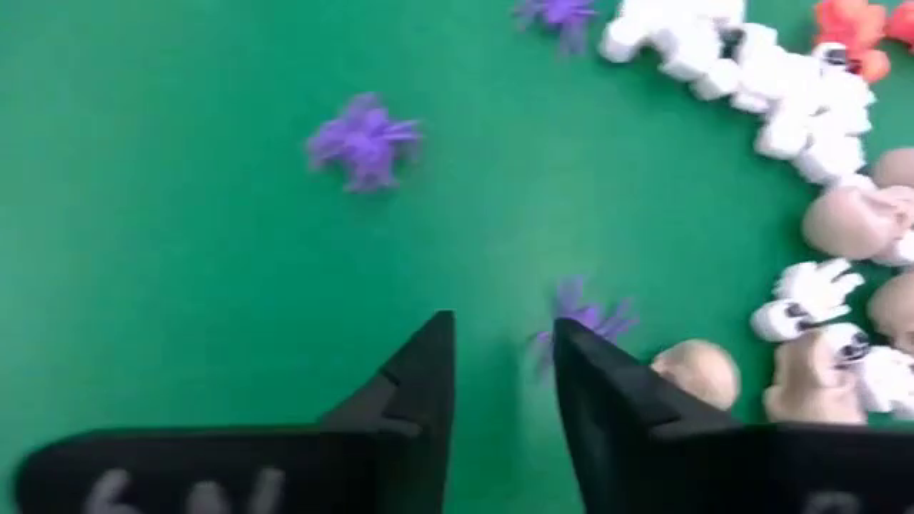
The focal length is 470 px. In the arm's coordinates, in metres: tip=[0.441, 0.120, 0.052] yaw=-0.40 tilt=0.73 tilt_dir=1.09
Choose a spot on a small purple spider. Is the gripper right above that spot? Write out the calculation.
Small purple spider: pixel (573, 307)
Spot straight below the gripper: (489, 354)
Offset right in the image ≈ 0.024 m
Offset up in the image ≈ 0.015 m
Image right, in the arm's axes = (cos(yaw), sin(yaw)) = (cos(-0.40), sin(-0.40)) = (0.921, -0.389)
Image up, in the arm's axes = (-sin(yaw), cos(yaw)) = (0.389, 0.921)
Move = offset right × image right + offset up × image up = 0.024 × (0.921, -0.389) + 0.015 × (0.389, 0.921) = (0.028, 0.004) m
New position = tip + move = (0.441, 0.120) + (0.028, 0.004) = (0.469, 0.124) m
Length of the move = √(0.028² + 0.004²) = 0.028 m
Lined up (within 0.02 m)? 0.028 ≥ 0.02, so no
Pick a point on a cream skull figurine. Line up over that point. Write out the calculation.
Cream skull figurine: pixel (696, 364)
Spot straight below the gripper: (489, 354)
Offset right in the image ≈ 0.054 m
Offset up in the image ≈ -0.003 m
Image right, in the arm's axes = (cos(yaw), sin(yaw)) = (cos(-0.40), sin(-0.40)) = (0.921, -0.389)
Image up, in the arm's axes = (-sin(yaw), cos(yaw)) = (0.389, 0.921)
Move = offset right × image right + offset up × image up = 0.054 × (0.921, -0.389) + (-0.003) × (0.389, 0.921) = (0.049, -0.024) m
New position = tip + move = (0.441, 0.120) + (0.049, -0.024) = (0.490, 0.096) m
Length of the move = √(0.049² + (-0.024)²) = 0.055 m
Already lined up (within 0.02 m)? 0.055 ≥ 0.02, so no
